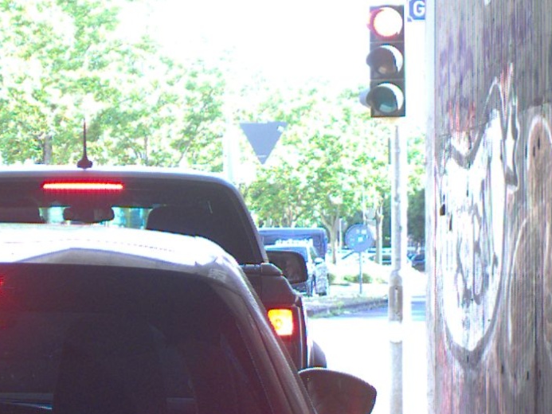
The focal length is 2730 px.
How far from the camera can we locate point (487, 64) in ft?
47.2

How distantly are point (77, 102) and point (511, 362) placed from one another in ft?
217

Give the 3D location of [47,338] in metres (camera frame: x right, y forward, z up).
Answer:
(-0.40, 4.72, -0.23)

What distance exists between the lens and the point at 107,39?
77.4 m

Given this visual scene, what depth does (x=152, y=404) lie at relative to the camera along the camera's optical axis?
15.0 feet

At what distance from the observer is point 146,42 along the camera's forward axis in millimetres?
77883

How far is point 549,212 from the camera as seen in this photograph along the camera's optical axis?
12274mm

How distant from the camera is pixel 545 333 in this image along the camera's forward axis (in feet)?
40.7

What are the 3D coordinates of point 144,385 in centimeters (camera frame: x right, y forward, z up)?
(-23, 473, -31)

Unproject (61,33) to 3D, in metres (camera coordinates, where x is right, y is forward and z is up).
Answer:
(-5.34, 67.90, 4.30)

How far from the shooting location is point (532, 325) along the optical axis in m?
12.7

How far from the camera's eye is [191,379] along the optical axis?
474cm

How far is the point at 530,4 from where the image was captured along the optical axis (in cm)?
1278

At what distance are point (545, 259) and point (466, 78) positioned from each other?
10.4 feet
